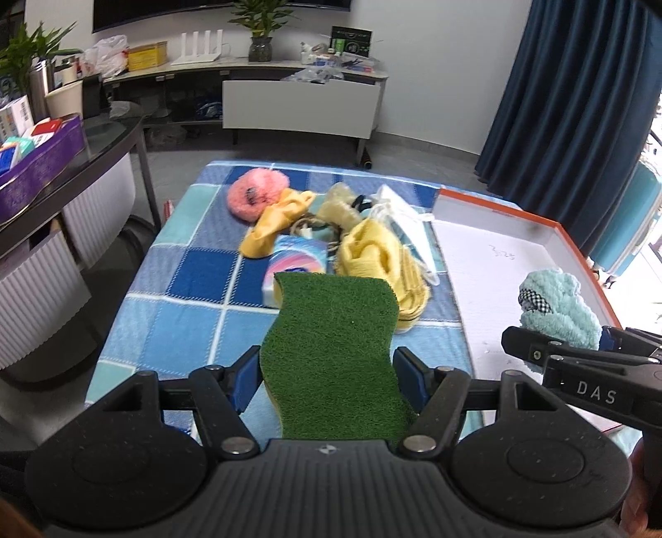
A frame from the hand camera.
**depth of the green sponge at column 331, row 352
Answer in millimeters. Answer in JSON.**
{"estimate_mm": 132}

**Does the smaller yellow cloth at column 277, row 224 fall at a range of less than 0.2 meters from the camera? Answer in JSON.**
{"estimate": false}

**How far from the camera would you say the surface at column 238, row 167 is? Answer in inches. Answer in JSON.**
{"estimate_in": 15.3}

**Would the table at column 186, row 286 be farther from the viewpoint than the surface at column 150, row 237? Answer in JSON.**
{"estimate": false}

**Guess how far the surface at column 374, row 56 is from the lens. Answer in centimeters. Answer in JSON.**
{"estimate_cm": 105.9}

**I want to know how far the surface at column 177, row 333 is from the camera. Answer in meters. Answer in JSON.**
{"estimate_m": 0.209}

